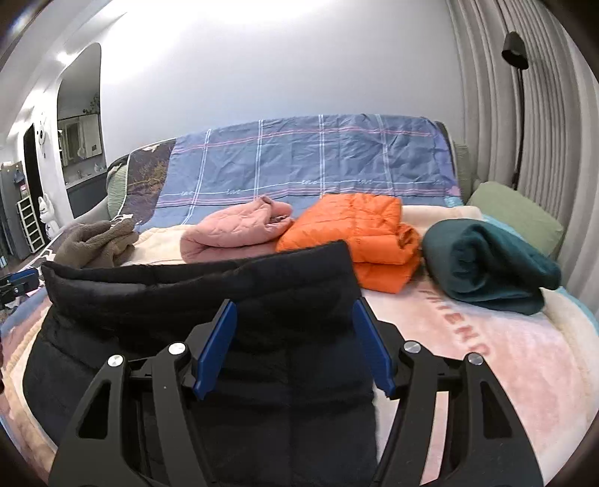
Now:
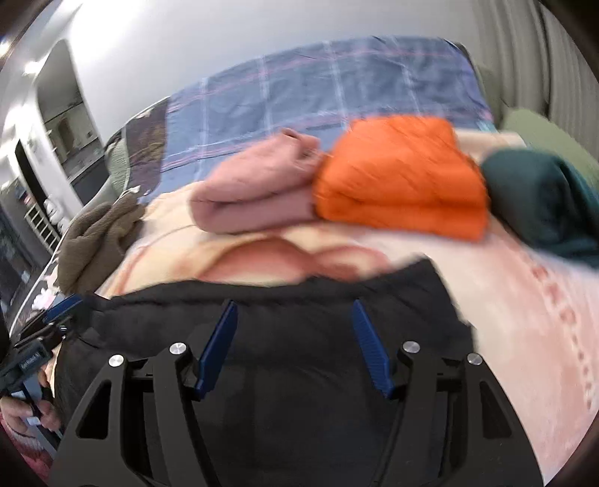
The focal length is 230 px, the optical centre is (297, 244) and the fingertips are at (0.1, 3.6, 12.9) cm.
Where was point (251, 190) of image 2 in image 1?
[229, 240]
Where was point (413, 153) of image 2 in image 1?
[351, 225]
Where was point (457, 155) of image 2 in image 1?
[388, 227]
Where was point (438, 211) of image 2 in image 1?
[364, 269]
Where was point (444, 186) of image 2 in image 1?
[369, 251]
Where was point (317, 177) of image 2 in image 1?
[279, 237]
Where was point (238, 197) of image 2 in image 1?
[218, 243]
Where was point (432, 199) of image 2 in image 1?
[360, 260]
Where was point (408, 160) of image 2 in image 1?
[346, 230]
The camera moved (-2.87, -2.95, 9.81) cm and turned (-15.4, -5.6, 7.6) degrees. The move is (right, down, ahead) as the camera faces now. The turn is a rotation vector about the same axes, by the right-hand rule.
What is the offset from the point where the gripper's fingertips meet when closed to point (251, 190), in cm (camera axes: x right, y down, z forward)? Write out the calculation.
In image 1: (229, 240)
Lens distortion: small
Corrected for the turn = (229, 240) rotated by (15.4, 5.6, -7.6) degrees = (247, 185)
Disparity in y = 185 - 190 = -5 px, too small to triangulate
Depth by eye ≈ 32.7 cm
Right of the camera ≈ -6.7 cm
Down from the camera ≈ -7.9 cm
Offset = (right, down, depth) - fingertips = (-6.7, -7.9, 32.7) - (0.1, 3.6, 12.9) = (-6.8, -11.5, 19.8) cm
If I closed now, would that point be between the fingertips? no
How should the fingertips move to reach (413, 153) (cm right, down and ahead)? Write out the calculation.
In image 1: (351, 225)
Lens distortion: too large to triangulate
Depth by eye ≈ 23.4 cm
Right of the camera ≈ 13.9 cm
Down from the camera ≈ -10.8 cm
Offset = (right, down, depth) - fingertips = (13.9, -10.8, 23.4) - (0.1, 3.6, 12.9) = (13.8, -14.4, 10.5) cm
If I closed now, would that point be between the fingertips? no
